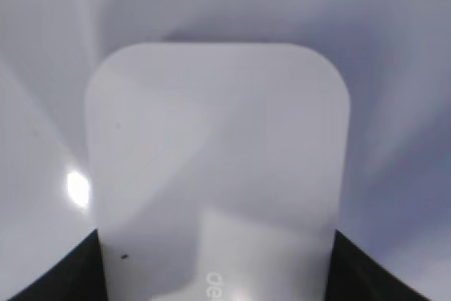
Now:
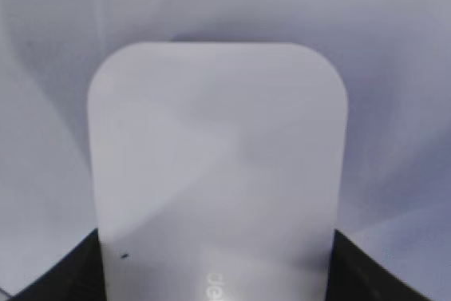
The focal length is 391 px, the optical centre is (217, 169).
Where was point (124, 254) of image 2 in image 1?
moved
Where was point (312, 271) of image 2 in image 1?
moved
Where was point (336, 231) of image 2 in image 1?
on the gripper
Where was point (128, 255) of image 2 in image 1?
moved
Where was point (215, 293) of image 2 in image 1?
moved
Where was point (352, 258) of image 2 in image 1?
on the gripper
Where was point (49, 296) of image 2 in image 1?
on the gripper
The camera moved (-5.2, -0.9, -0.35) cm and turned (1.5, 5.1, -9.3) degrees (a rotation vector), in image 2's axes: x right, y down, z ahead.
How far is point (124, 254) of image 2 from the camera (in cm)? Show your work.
Same point in image 1: it moved, so can't triangulate
Depth ~ 10.4 cm
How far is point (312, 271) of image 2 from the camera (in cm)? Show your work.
Same point in image 1: it moved, so can't triangulate
Depth ~ 10.4 cm
